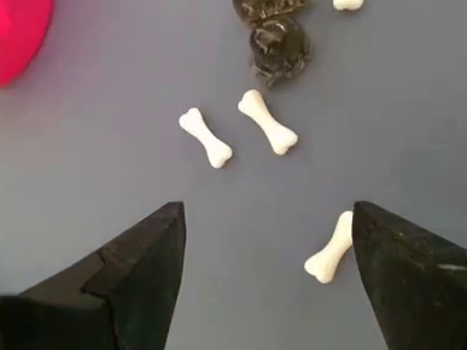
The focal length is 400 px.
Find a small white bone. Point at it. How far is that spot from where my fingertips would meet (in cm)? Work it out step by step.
Where the fingertips would meet: pixel (273, 223), depth ~ 10.9 cm
Small white bone: pixel (251, 106), depth ~ 13.7 cm
Forward = object depth - fingertip depth = 13.7 - 10.9 = 2.8 cm
Right of the fingertips ~ -0.5 cm
Down from the fingertips ~ -3.6 cm
Distance = sqrt(forward**2 + right**2 + down**2) = sqrt(2.8**2 + (-0.5)**2 + (-3.6)**2) = 4.6 cm
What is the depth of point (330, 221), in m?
0.128
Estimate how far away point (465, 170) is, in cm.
11.0
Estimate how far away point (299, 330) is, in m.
0.133
